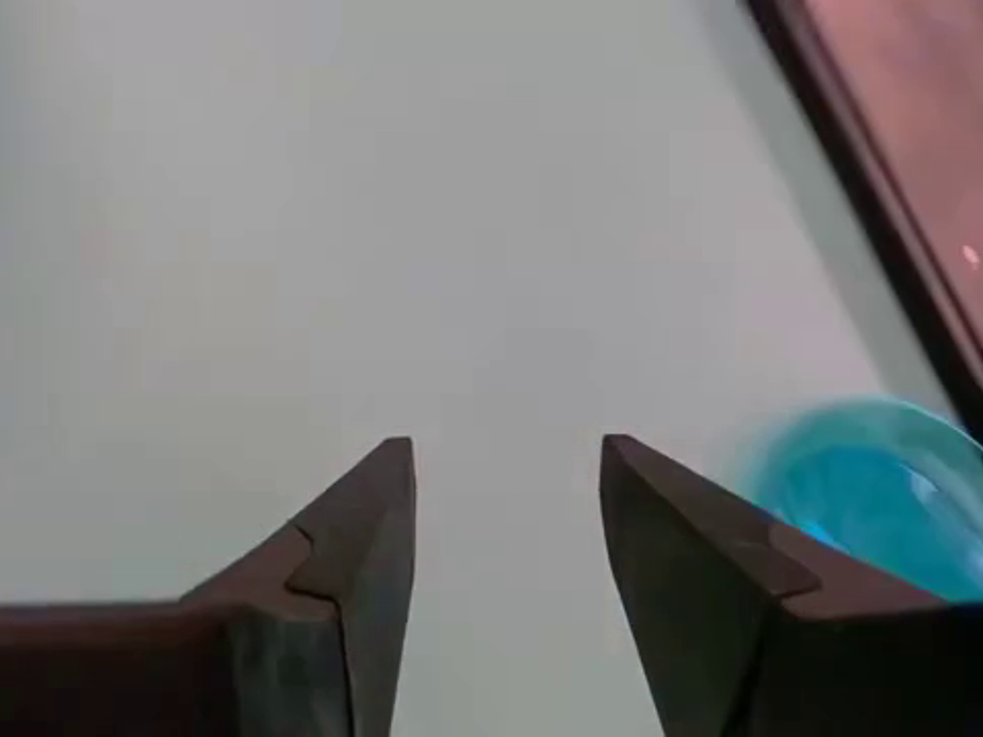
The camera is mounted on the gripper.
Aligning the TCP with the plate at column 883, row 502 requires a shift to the right.
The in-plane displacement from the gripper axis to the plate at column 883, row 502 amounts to 0.17 meters right and 0.09 meters down.
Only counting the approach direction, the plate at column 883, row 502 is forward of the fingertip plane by 0.14 meters.
